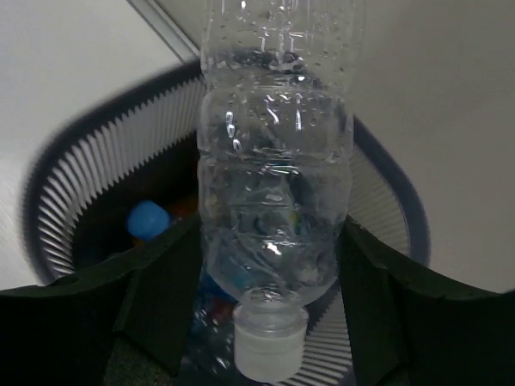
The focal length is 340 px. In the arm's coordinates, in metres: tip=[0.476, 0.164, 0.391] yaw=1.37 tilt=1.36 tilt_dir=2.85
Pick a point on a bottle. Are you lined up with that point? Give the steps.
Bottle: at (272, 154)
Spot straight below the gripper: (269, 220)
Gap right in the picture ~ -0.011 m
Gap up in the picture ~ 0.017 m
Picture right, in the arm's axes = (cos(yaw), sin(yaw)) = (cos(1.37), sin(1.37)) = (0.199, 0.980)
Picture up, in the arm's axes = (-sin(yaw), cos(yaw)) = (-0.980, 0.199)
Move = gap right * picture right + gap up * picture up = -0.011 * (0.199, 0.980) + 0.017 * (-0.980, 0.199) = (-0.019, -0.007) m
Goal = tip + move = (0.476, 0.164) + (-0.019, -0.007) = (0.457, 0.157) m
Length of the move = sqrt((-0.019)**2 + (-0.007)**2) = 0.02025 m
Lined up (within 0.02 m)? 0.02025 >= 0.02, so no
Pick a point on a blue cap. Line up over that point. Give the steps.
Blue cap: at (148, 219)
Spot straight below the gripper: (269, 220)
Gap right in the picture ~ -0.045 m
Gap up in the picture ~ 0.047 m
Picture right, in the arm's axes = (cos(yaw), sin(yaw)) = (cos(1.37), sin(1.37)) = (0.199, 0.980)
Picture up, in the arm's axes = (-sin(yaw), cos(yaw)) = (-0.980, 0.199)
Move = gap right * picture right + gap up * picture up = -0.045 * (0.199, 0.980) + 0.047 * (-0.980, 0.199) = (-0.055, -0.035) m
Goal = tip + move = (0.476, 0.164) + (-0.055, -0.035) = (0.421, 0.129) m
Length of the move = sqrt((-0.055)**2 + (-0.035)**2) = 0.065 m
Lined up already (within 0.02 m)? 0.065 >= 0.02, so no
